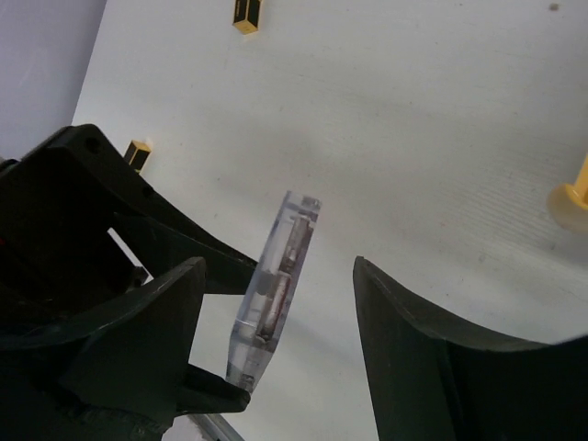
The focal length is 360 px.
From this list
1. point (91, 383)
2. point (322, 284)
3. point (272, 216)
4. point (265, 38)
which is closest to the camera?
point (91, 383)

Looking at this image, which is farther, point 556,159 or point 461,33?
point 461,33

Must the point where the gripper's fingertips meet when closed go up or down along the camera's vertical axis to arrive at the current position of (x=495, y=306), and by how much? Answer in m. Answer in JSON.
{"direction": "down", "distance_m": 0.045}

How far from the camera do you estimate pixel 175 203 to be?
49.6 cm

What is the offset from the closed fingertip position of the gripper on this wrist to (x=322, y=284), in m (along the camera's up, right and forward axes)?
(-0.041, 0.035, 0.208)

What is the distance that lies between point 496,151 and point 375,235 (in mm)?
120

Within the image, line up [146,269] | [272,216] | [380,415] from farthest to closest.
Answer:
[272,216], [146,269], [380,415]

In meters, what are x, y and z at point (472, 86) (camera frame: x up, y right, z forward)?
(0.115, 0.147, 0.294)

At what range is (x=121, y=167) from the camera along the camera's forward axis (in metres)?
0.172

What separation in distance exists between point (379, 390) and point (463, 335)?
1.68 inches

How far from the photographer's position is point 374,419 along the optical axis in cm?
31.7

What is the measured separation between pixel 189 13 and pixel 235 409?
21.49 inches

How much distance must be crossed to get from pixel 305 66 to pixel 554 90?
9.18 inches

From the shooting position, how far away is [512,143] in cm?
27.5

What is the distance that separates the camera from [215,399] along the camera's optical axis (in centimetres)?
13.9

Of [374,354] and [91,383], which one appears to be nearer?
[91,383]

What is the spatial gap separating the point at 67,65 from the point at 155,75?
266 millimetres

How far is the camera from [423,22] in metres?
0.322

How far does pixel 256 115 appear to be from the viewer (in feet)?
1.395

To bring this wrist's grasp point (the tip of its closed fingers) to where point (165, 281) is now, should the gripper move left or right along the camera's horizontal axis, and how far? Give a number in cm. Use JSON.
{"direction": "left", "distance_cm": 3.4}

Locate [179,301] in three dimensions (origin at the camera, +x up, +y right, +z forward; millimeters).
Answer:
(-25, -37, 116)

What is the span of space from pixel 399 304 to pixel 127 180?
138 millimetres

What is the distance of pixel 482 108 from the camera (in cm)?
28.9

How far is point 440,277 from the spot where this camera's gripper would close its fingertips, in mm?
196

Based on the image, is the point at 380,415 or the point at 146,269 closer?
the point at 380,415

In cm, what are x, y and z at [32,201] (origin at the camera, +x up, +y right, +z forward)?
(1.0, -11.1, 15.0)

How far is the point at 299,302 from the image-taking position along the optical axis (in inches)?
14.59
